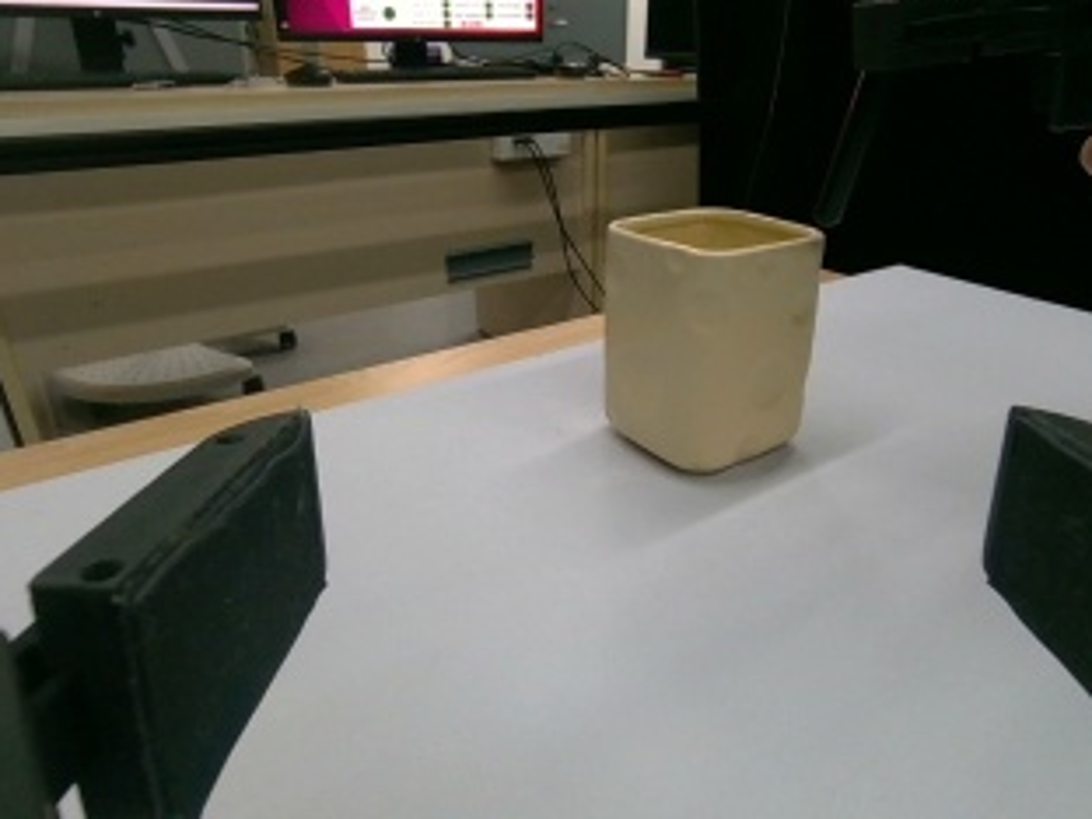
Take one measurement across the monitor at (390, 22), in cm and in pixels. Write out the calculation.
Real size: about 60.7 cm
Endpoints: (278, 22), (544, 22)
Size in the image = 544 - 278 = 266 px
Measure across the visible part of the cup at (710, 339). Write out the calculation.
Real size: about 9.7 cm
Endpoints: (606, 328), (811, 351)
Size in the image = sqrt((811 - 606)^2 + (351 - 328)^2) = 206 px
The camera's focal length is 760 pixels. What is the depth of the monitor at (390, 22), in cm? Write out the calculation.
Distance from the camera = focal length * real size / size in the image = 760 * 60.7 / 266 = 173.4 cm
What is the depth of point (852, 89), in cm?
133.1
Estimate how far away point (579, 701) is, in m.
0.24
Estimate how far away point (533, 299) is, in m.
1.85
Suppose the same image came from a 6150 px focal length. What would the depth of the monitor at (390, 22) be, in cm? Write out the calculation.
Distance from the camera = focal length * real size / size in the image = 6150 * 60.7 / 266 = 1403.4 cm
